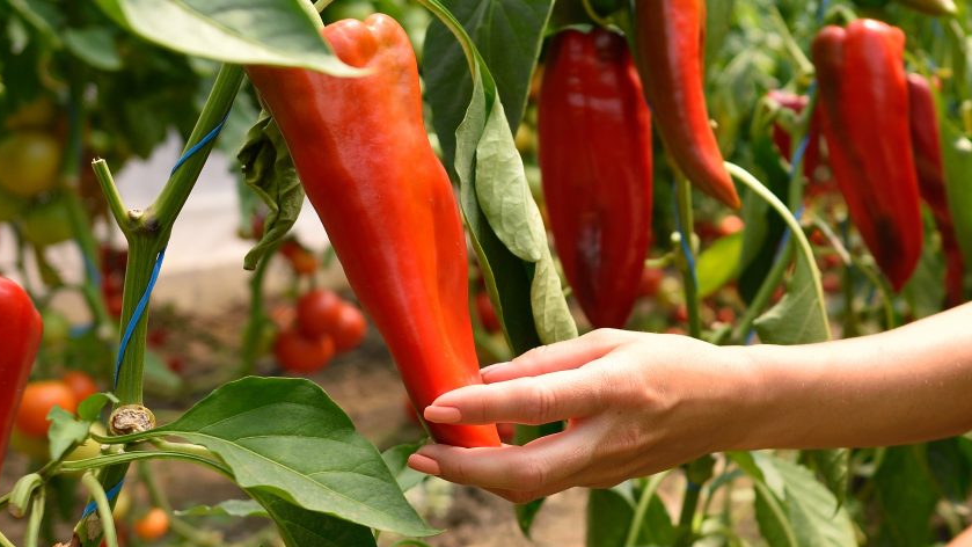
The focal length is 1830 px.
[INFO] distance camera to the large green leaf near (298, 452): 77.0 cm
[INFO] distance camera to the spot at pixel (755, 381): 82.3 cm
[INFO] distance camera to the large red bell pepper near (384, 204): 76.4 cm
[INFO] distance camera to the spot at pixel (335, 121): 74.8 cm
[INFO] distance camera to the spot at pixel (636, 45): 100.0 cm
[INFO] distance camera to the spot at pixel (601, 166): 98.4 cm
